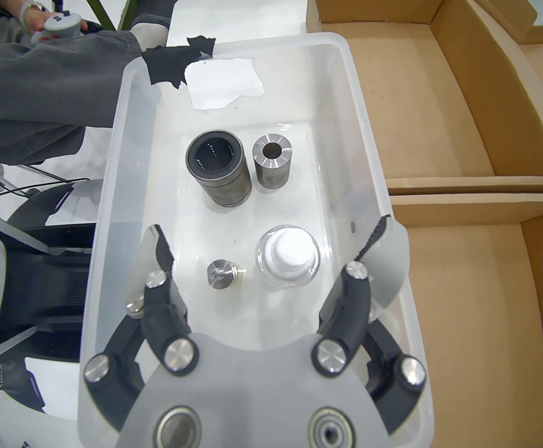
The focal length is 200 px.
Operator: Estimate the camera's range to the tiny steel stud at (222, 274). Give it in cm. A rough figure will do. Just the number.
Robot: 17
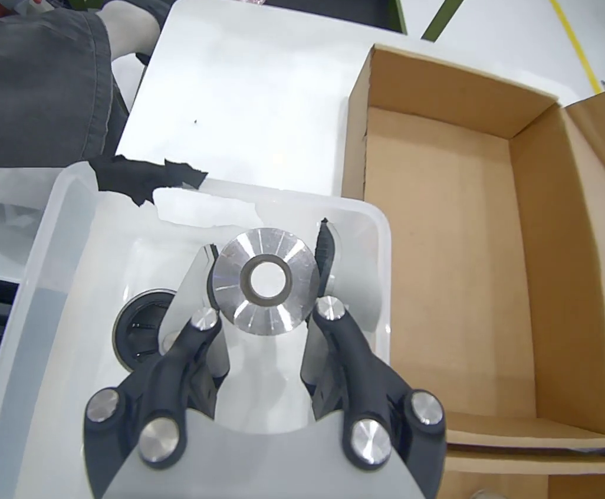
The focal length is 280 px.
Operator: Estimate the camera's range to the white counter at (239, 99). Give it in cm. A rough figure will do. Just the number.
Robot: 30
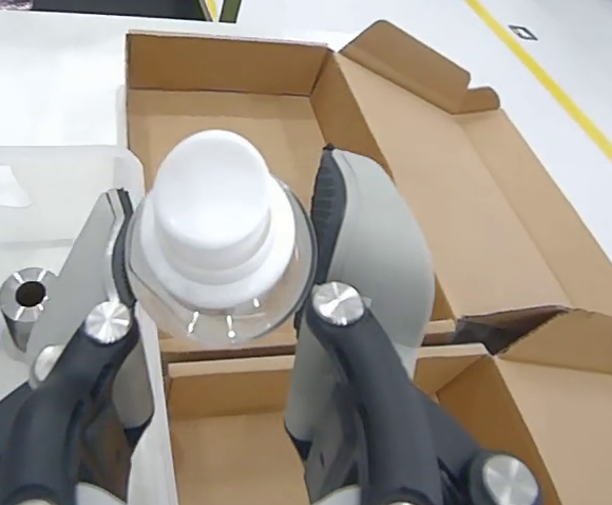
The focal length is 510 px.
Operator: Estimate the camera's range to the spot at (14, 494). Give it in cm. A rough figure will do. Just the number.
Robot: 6
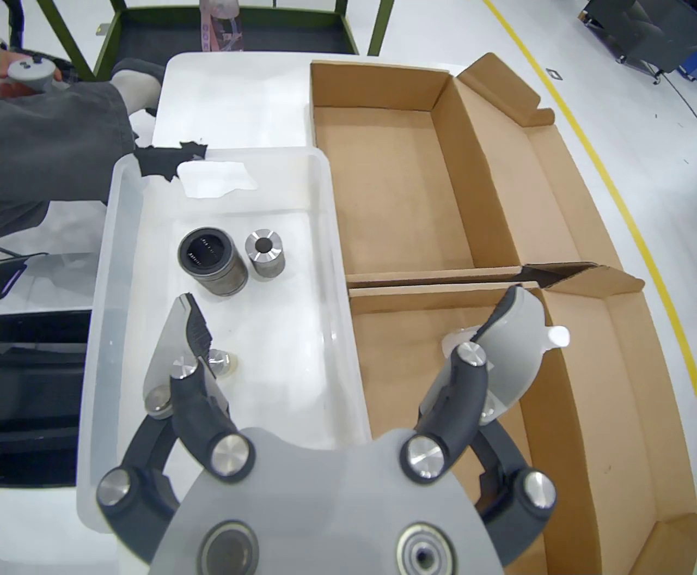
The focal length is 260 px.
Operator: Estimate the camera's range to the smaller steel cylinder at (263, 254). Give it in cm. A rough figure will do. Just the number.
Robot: 27
